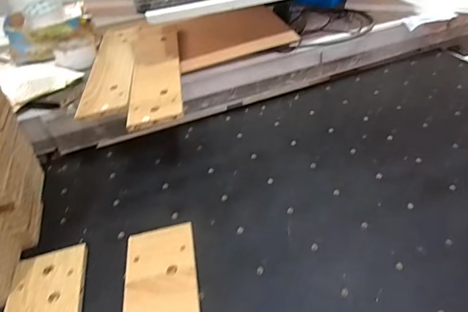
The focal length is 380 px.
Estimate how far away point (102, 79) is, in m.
0.793
